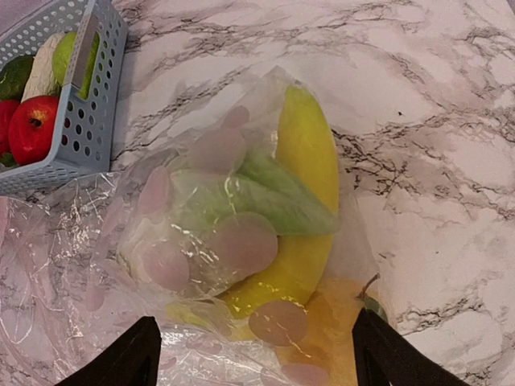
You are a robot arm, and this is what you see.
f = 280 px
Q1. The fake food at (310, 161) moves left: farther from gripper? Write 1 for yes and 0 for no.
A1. 0

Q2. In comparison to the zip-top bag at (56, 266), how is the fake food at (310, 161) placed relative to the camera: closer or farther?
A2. Closer

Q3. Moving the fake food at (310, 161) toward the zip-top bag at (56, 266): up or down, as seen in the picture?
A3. Down

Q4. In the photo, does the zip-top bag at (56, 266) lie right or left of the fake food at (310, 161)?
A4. Left

